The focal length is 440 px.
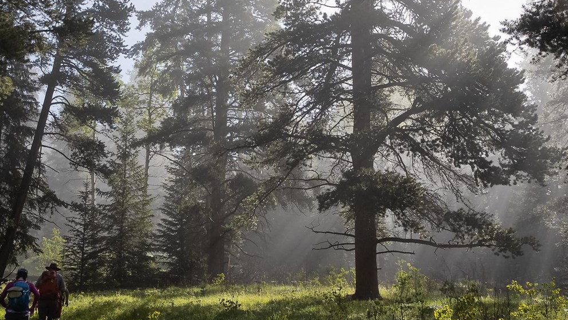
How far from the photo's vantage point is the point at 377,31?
1539 centimetres

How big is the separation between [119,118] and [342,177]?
12.2 m

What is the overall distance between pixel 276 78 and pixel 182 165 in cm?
996

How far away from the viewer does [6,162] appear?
18925mm

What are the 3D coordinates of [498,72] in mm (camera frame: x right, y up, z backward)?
(5426, 2243, -12233)

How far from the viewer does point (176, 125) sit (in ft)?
71.0

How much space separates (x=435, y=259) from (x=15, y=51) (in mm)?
47540

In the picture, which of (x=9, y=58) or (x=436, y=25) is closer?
(x=9, y=58)

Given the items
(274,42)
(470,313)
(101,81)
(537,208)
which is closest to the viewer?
(470,313)

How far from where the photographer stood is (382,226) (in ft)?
52.2

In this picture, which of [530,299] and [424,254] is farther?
[424,254]

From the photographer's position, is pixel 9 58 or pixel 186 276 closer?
pixel 9 58

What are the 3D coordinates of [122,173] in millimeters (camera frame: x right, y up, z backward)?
(-8474, -713, -22380)

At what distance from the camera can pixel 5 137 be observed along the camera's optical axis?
19060mm

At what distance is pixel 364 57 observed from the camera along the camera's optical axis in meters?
14.9

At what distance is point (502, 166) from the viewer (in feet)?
41.3

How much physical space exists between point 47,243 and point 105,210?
12308 mm

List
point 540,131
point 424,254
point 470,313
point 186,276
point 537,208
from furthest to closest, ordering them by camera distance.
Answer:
point 424,254 > point 537,208 > point 186,276 > point 540,131 > point 470,313

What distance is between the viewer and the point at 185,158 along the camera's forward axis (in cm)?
2373

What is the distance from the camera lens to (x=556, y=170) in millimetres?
13672

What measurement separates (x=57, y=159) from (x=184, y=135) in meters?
47.6

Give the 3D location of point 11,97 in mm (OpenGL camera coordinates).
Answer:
(-11996, 2744, -18271)

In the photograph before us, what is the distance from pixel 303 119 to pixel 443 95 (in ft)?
14.6
